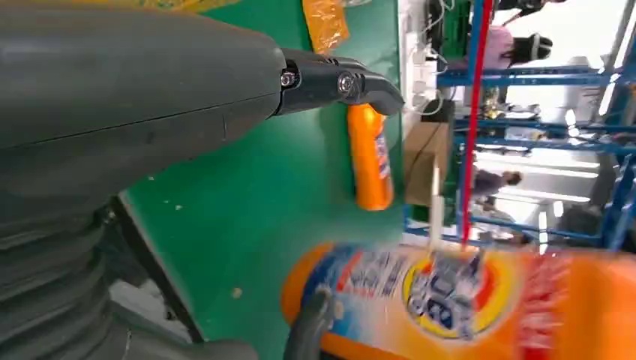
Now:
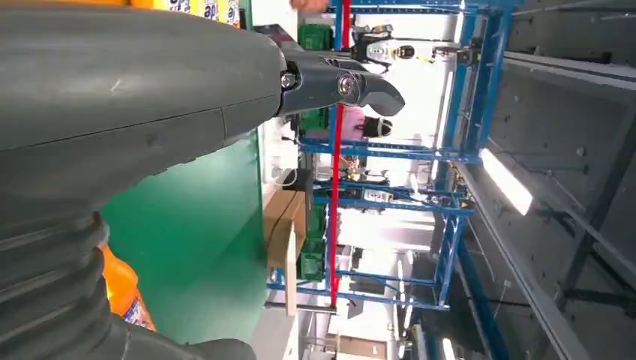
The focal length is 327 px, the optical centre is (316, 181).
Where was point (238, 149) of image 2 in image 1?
[379, 72]
